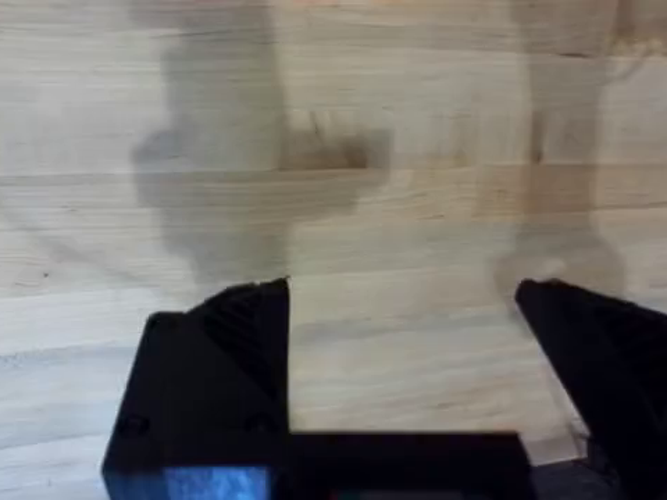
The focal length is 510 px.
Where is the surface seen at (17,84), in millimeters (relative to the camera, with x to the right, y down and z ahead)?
(-207, -109, 316)

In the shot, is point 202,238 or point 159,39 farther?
point 202,238

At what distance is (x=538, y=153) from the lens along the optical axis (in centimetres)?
46.3

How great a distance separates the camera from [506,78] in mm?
427

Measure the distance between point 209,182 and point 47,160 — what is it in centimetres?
11.2

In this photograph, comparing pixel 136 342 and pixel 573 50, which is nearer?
pixel 136 342

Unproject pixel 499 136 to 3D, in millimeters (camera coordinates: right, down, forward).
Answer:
(140, -96, 445)

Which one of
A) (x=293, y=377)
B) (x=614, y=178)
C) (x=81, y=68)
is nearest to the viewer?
(x=81, y=68)

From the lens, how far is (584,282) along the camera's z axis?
0.54 metres

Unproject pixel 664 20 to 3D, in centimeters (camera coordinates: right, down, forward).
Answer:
(27.8, -19.4, 45.5)

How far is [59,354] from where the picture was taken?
38.8 centimetres

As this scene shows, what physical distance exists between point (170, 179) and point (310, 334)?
0.18m

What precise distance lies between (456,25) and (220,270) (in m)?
0.26

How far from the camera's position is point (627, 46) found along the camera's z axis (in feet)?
1.49

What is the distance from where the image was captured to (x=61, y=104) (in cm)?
32.9

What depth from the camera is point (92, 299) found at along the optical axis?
0.38m

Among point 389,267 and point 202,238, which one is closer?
point 202,238

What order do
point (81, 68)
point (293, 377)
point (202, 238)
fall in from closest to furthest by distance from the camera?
1. point (81, 68)
2. point (202, 238)
3. point (293, 377)

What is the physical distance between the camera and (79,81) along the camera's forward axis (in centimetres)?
32.7

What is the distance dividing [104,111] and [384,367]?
0.33 meters

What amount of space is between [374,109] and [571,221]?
234 mm

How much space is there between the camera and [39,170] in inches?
13.29

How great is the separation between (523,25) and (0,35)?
0.38m
